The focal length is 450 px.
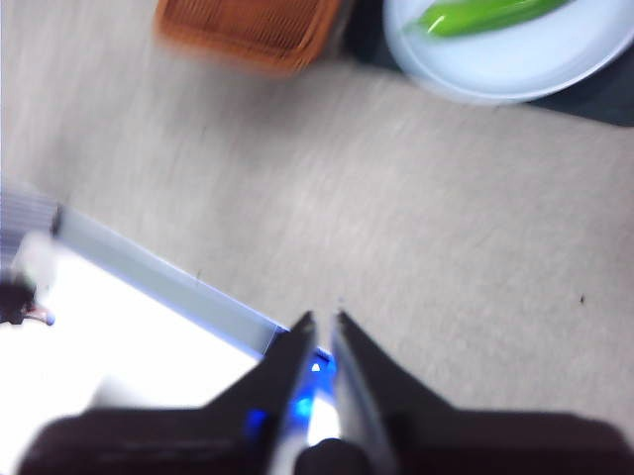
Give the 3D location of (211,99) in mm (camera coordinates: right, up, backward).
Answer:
(-123, 148, -484)

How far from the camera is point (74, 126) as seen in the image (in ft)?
1.843

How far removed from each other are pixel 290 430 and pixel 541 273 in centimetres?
30.4

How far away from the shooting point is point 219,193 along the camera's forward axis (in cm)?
46.5

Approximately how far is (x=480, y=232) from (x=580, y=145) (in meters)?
0.097

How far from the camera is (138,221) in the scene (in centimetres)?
50.2

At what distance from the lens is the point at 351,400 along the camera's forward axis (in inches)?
4.05

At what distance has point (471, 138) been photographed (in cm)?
37.5

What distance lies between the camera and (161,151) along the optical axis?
50.1 cm

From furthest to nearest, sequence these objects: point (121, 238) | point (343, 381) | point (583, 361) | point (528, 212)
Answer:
point (121, 238) > point (528, 212) > point (583, 361) > point (343, 381)

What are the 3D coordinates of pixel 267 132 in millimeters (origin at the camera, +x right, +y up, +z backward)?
(-58, 105, -452)

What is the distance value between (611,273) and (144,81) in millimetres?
509

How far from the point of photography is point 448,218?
37.3 centimetres

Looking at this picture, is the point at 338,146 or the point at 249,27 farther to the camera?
the point at 249,27

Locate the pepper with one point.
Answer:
(481, 13)

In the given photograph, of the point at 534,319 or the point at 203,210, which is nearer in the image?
the point at 534,319

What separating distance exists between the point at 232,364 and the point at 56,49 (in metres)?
0.484

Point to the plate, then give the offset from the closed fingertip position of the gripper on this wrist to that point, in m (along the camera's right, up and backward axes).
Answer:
(524,64), offset (0.159, 0.167, -0.237)

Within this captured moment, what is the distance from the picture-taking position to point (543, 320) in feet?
1.107
